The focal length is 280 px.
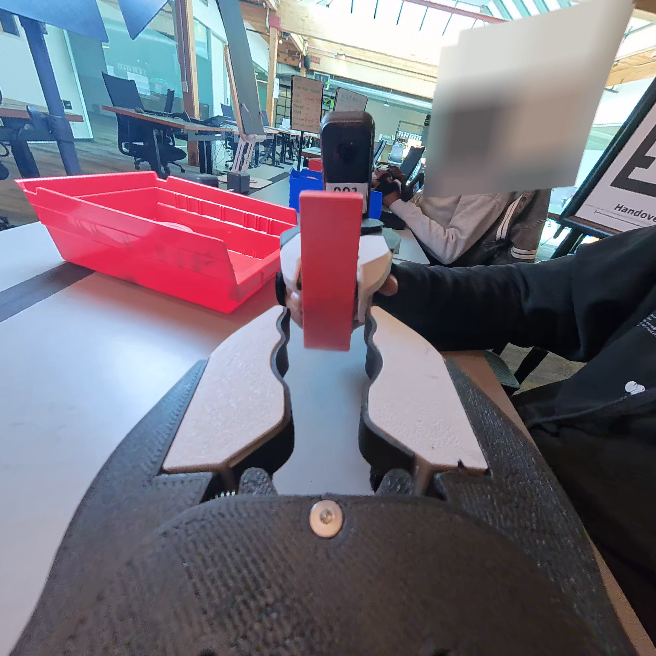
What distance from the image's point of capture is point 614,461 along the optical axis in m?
0.225

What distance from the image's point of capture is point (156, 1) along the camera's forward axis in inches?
16.31

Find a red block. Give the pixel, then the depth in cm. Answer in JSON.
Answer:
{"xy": [328, 270], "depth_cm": 14.4}

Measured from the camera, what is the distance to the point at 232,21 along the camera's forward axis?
0.849 meters

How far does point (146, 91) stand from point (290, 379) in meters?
6.293

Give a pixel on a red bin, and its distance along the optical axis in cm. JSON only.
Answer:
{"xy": [141, 241], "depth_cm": 32.9}

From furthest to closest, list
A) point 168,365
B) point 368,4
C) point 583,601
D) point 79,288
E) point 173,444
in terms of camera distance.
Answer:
point 368,4, point 79,288, point 168,365, point 173,444, point 583,601

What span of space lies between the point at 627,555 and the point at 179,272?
47.8 centimetres

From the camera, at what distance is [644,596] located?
184 mm

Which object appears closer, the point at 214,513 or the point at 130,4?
the point at 214,513

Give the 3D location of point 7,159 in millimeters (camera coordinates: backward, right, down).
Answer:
(-2857, -3301, -1728)

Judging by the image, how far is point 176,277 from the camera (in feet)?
1.143

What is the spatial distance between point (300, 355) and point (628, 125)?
754mm

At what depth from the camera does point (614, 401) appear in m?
0.241

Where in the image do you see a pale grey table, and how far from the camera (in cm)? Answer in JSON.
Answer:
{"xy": [105, 374], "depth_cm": 25.5}

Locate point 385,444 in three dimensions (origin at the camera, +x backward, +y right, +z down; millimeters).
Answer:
(-68, 14, 29)

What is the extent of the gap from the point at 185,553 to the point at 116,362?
0.289 m

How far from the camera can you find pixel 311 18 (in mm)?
5023

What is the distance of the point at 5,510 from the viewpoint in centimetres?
16.4

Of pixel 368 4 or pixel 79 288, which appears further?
pixel 368 4
